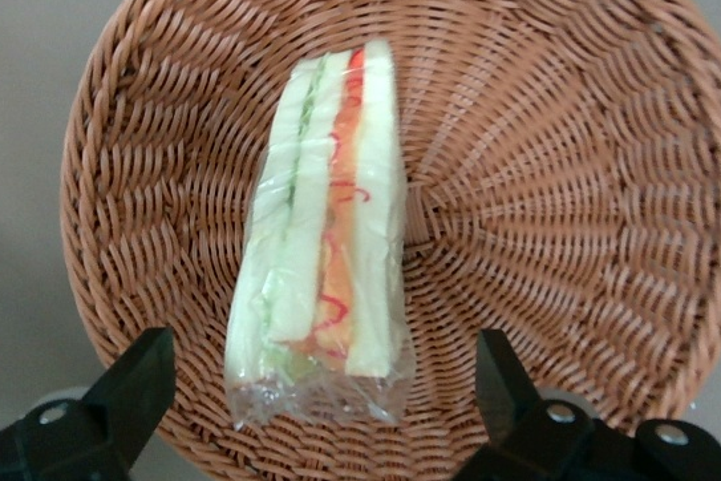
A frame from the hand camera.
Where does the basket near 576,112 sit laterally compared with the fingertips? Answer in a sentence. The left-right offset of the basket near 576,112 with respect to the end effector is 11.3 centimetres to the right.
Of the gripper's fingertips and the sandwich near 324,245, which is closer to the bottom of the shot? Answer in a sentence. The gripper's fingertips are closer to the bottom edge than the sandwich near 324,245.
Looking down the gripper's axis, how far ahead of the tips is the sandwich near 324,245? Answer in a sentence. The remaining forward travel before the fingers are even with the sandwich near 324,245 is 0.5 centimetres.
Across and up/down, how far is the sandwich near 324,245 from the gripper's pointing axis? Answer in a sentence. The sideways and vertical offset from the gripper's axis to the sandwich near 324,245 is 0.1 centimetres to the left and 2.9 centimetres up.
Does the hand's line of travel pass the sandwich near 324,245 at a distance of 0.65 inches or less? nope
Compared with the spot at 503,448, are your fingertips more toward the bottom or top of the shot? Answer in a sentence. The fingertips are closer to the top edge than the spot at 503,448.
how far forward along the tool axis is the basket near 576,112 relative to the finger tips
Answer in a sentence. The approach-axis offset between the TCP and the basket near 576,112 is 9.3 centimetres.
